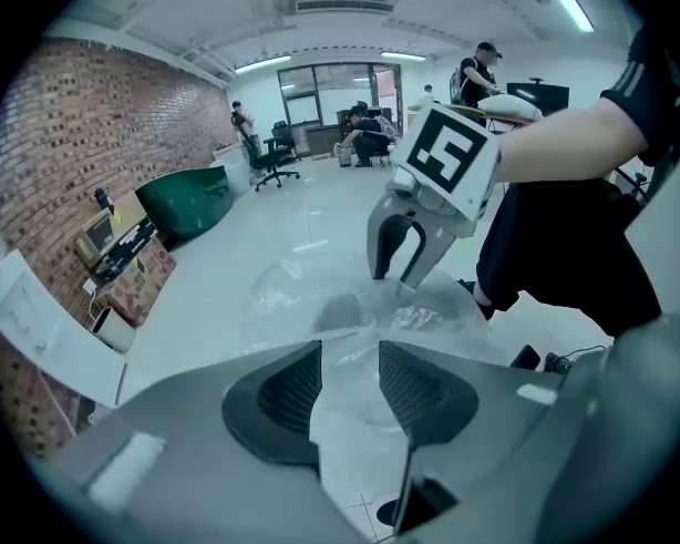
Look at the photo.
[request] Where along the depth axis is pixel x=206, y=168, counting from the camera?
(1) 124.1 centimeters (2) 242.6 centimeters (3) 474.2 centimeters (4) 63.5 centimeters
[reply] 1
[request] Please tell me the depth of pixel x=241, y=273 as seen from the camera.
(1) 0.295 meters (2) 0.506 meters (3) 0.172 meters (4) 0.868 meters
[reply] 4
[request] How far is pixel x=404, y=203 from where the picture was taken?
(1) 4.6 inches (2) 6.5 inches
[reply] 2
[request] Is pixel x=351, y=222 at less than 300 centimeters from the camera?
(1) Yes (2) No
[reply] 1
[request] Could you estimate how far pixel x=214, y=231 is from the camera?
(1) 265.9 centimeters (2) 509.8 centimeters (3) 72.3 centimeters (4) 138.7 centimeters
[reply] 4
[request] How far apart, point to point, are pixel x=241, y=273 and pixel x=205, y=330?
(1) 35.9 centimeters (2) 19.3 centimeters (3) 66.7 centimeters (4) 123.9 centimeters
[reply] 1
